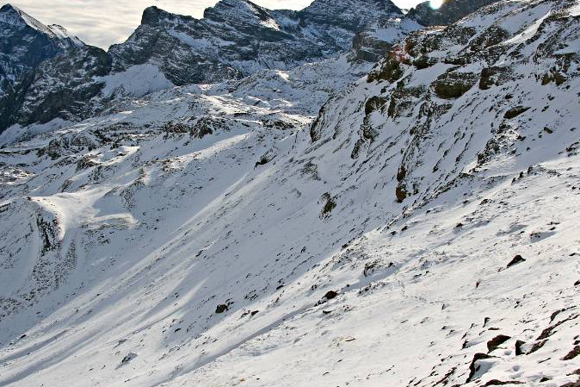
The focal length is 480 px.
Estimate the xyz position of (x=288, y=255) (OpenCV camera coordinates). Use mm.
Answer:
(-72, 4090, 31704)

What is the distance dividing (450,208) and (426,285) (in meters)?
6.64

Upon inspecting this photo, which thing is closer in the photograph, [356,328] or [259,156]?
[356,328]

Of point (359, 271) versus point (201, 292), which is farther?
point (201, 292)

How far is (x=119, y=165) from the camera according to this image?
74.9 meters

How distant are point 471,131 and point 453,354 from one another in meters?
21.5

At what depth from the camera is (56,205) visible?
57617 millimetres

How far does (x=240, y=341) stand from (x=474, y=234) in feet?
34.5

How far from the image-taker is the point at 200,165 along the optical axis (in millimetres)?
67205

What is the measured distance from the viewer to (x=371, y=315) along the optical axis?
16.7 m

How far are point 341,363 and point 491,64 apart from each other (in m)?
29.4

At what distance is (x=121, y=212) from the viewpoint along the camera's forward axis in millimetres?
57785

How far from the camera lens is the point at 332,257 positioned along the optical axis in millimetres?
25869

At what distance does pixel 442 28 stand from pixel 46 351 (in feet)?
160

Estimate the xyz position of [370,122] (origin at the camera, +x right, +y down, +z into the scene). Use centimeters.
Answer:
(768, -673, 4527)

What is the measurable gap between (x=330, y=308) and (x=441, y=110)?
853 inches

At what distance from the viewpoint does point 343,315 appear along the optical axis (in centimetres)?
1767

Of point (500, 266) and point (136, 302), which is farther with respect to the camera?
point (136, 302)

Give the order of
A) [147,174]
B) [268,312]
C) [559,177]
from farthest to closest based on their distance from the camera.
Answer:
[147,174]
[268,312]
[559,177]

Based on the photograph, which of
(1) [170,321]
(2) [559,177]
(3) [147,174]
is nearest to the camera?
(2) [559,177]

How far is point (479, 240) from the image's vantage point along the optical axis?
17.5 m

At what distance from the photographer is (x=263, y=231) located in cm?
3974

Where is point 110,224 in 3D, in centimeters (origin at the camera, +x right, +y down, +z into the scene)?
(-2046, 353, 5532)
